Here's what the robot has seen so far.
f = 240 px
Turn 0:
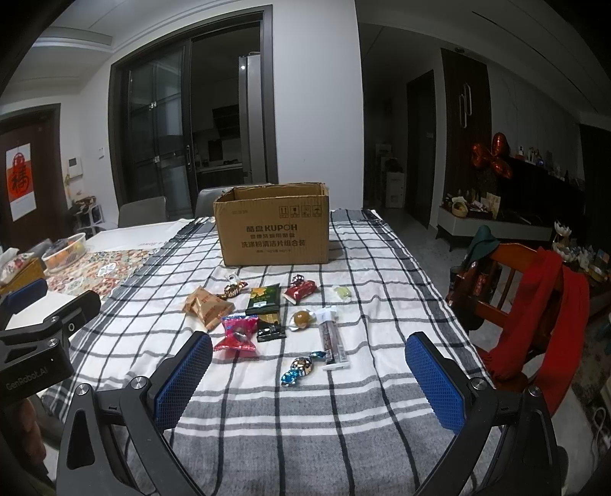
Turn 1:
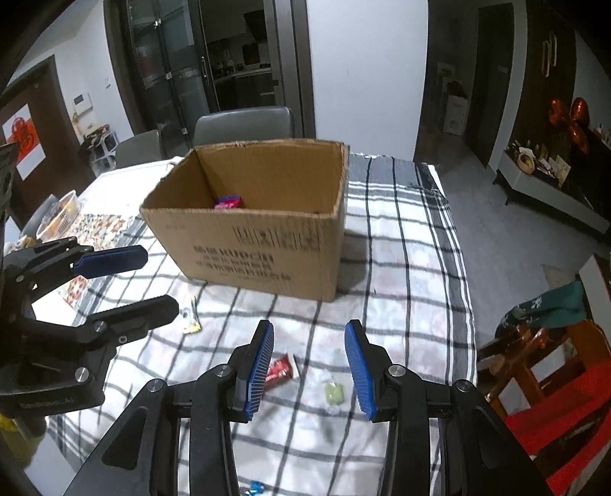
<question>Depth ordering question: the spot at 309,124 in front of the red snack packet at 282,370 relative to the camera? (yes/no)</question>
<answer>No.</answer>
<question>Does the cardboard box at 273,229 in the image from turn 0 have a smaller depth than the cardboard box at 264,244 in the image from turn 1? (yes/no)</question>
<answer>No.</answer>
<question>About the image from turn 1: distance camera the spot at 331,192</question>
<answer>Approximately 33.1 centimeters.</answer>
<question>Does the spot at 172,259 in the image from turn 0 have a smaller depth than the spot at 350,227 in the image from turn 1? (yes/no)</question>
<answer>No.</answer>
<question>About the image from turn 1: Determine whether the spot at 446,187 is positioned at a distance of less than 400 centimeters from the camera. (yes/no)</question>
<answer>Yes.</answer>
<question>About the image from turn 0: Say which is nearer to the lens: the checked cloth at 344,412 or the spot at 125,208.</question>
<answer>The checked cloth at 344,412.</answer>
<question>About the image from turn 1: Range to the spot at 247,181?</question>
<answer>Approximately 34.3 centimeters.</answer>
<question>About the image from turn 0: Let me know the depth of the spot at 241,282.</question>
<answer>Approximately 43.2 centimeters.</answer>
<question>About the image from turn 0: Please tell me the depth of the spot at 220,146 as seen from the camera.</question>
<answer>Approximately 351.8 centimeters.</answer>
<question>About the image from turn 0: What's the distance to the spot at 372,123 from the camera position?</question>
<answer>Approximately 329.2 centimeters.</answer>
